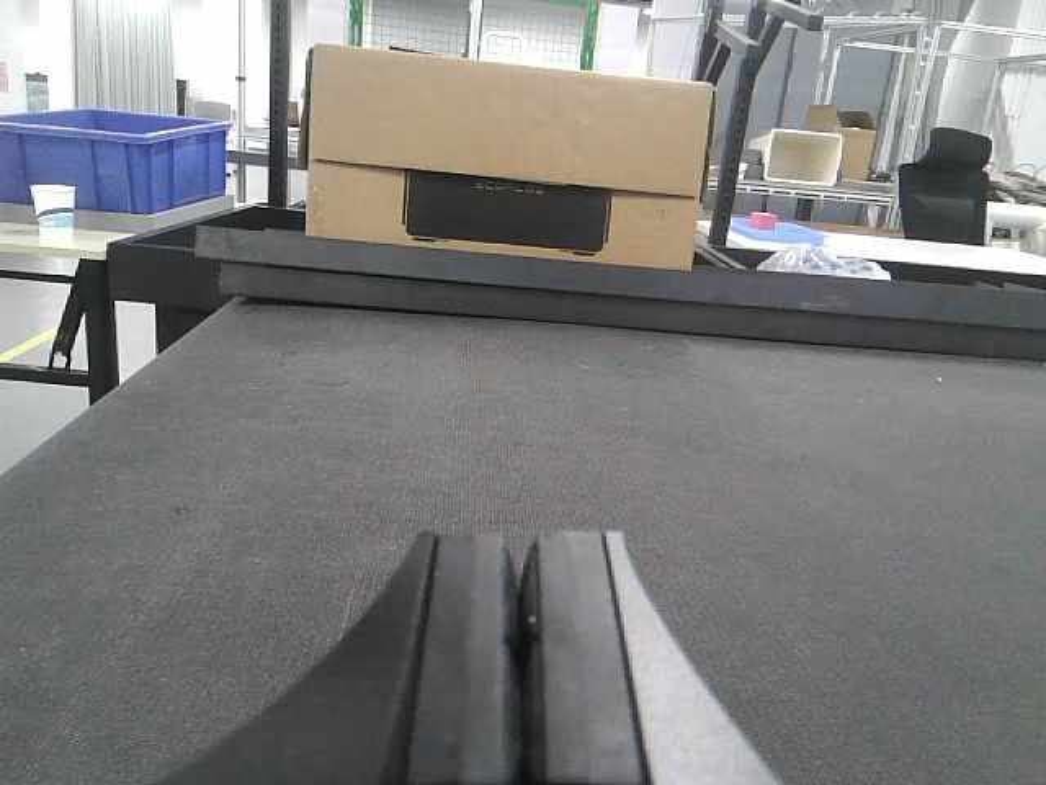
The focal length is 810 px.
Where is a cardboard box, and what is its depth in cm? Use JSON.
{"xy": [499, 156], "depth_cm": 91.3}
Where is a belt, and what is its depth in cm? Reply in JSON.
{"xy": [687, 442], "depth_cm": 62.3}
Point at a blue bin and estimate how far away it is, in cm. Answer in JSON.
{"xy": [110, 159], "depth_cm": 140.9}
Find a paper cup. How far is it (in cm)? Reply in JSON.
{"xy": [53, 205], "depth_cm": 133.5}
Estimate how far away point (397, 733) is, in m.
0.073
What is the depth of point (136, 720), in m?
0.313
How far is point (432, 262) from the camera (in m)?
0.914
